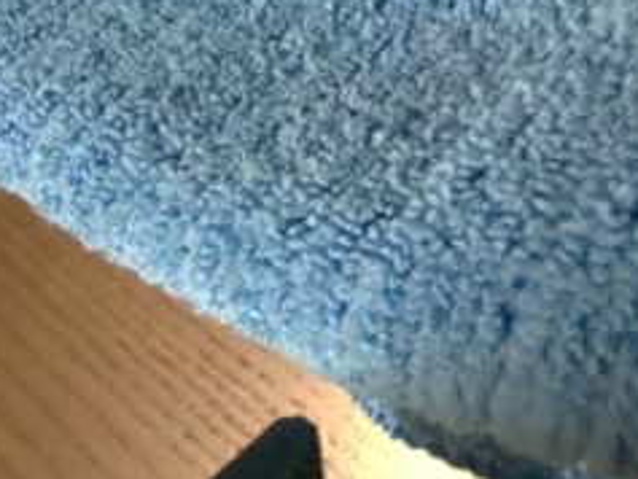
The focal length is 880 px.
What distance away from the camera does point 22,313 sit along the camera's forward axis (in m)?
0.19

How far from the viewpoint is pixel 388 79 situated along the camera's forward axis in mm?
94

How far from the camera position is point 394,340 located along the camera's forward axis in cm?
7.8

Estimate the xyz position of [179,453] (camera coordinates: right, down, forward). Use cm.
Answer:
(-2.4, 3.8, 16.7)

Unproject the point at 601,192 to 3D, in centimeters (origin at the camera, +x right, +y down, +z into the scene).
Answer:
(2.4, -0.4, 7.2)

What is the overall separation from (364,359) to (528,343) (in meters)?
0.02

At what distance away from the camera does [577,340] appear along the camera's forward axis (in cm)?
6.8

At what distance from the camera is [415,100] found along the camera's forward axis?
0.09 meters

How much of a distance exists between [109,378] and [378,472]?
59 millimetres

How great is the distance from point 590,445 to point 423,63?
0.146 ft

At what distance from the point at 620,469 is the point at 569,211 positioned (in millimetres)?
21

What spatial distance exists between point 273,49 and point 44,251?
0.316ft

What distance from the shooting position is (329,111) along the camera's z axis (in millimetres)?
95

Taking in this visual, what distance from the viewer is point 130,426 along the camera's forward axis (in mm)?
173

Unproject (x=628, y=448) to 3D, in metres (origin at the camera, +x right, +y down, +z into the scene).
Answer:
(0.024, 0.016, 0.065)

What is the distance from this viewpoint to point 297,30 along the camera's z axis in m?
0.10

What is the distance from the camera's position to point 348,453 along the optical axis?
0.15 metres
